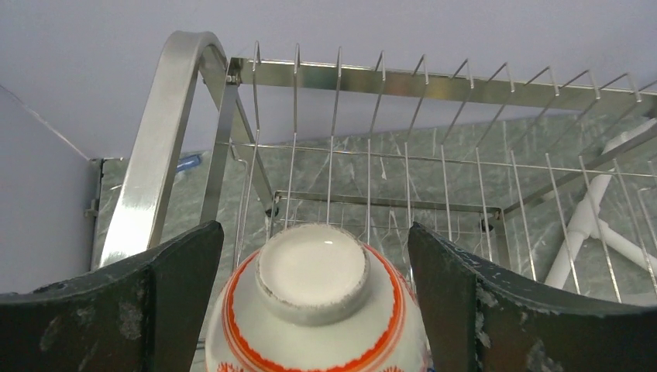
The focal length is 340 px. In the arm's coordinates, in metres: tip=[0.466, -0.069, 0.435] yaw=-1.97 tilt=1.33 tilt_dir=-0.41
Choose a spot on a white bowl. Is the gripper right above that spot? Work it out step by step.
White bowl: at (315, 311)
Where the gripper would land: (313, 230)
Gap right in the image ≈ 0.002 m
Gap up in the image ≈ -0.037 m
Image right, in the arm's axes = (cos(yaw), sin(yaw)) = (cos(-1.97), sin(-1.97)) = (-0.389, -0.921)
Image up, in the arm's axes = (-sin(yaw), cos(yaw)) = (0.921, -0.389)
Move = gap right * image right + gap up * image up = 0.002 * (-0.389, -0.921) + (-0.037) * (0.921, -0.389) = (-0.035, 0.013) m
Goal = tip + move = (0.466, -0.069) + (-0.035, 0.013) = (0.431, -0.056) m
Length of the move = sqrt((-0.035)^2 + 0.013^2) = 0.037 m
Lined up (within 0.02 m)? 0.037 >= 0.02, so no
